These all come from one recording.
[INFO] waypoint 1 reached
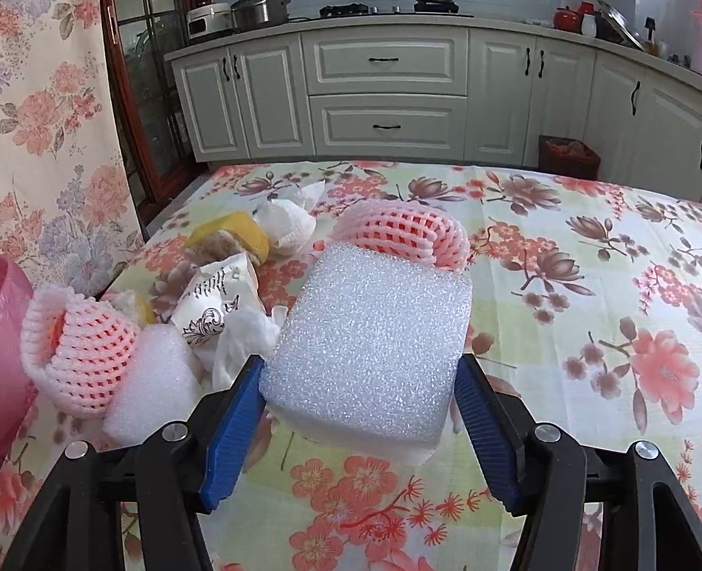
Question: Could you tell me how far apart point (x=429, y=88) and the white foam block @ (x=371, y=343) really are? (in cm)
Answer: 156.7 cm.

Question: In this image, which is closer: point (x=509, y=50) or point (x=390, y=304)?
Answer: Point (x=390, y=304).

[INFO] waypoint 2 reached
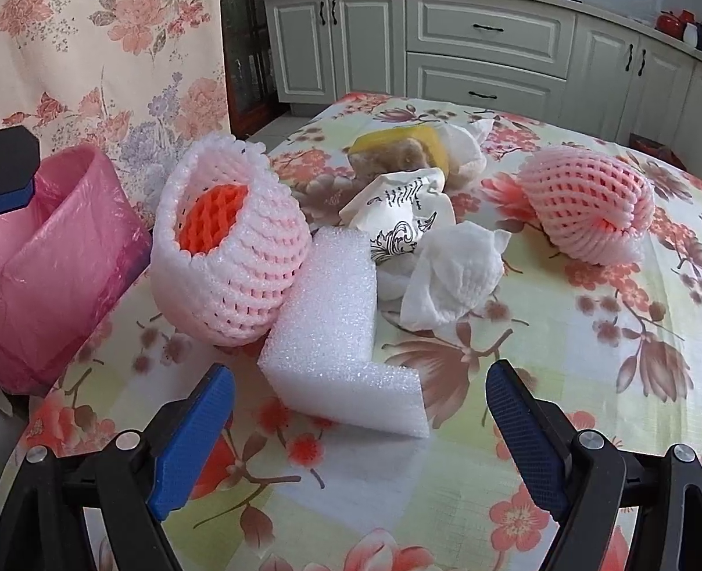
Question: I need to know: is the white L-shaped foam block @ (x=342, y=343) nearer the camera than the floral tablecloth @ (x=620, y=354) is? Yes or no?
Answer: Yes.

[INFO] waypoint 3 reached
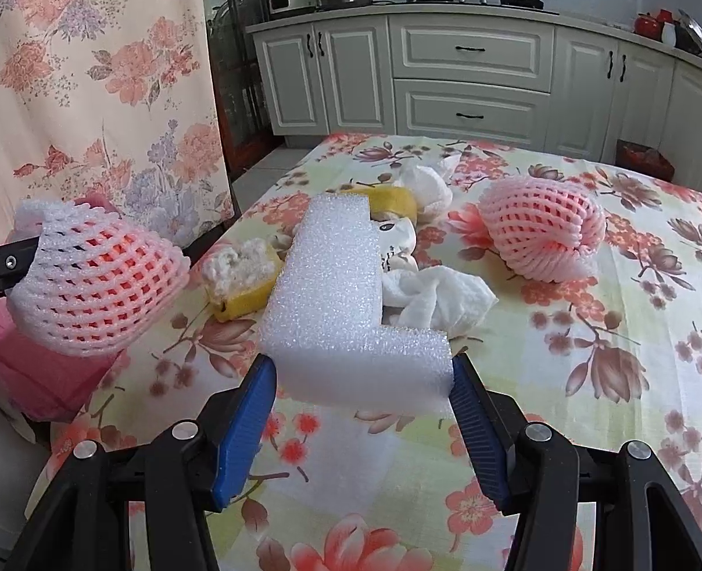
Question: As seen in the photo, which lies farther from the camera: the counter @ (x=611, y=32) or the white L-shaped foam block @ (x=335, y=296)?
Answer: The counter.

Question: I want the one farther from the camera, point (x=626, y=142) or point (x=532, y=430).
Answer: Point (x=626, y=142).

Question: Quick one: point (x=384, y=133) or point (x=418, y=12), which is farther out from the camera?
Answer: Point (x=384, y=133).

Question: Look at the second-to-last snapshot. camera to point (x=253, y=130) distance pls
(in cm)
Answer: 186.7 cm.

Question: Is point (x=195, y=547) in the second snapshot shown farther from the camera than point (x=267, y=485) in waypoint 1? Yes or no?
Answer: No.

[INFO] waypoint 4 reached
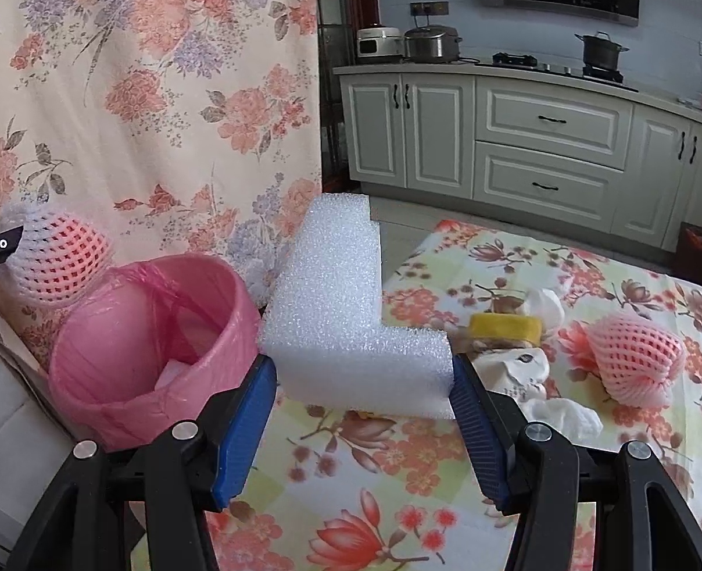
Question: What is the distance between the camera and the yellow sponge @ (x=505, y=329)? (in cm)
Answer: 28.8 cm.

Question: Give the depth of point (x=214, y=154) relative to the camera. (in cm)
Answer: 50.3 cm.

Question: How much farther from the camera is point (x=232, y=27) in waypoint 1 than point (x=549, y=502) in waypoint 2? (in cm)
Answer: 147.7 cm.

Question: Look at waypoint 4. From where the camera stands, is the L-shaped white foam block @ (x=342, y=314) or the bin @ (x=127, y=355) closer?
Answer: The L-shaped white foam block.

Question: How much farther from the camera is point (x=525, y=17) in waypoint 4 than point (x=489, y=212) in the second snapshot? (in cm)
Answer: 112.3 cm.

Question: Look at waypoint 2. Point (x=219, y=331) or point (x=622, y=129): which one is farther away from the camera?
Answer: Point (x=622, y=129).

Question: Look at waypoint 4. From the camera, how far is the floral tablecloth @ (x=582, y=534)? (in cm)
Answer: 17.3 cm.

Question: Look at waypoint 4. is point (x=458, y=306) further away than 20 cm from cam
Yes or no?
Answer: Yes.

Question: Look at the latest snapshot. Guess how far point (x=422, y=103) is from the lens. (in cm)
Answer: 157.2 cm.

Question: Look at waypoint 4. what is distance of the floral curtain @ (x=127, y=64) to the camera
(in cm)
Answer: 32.6 cm.

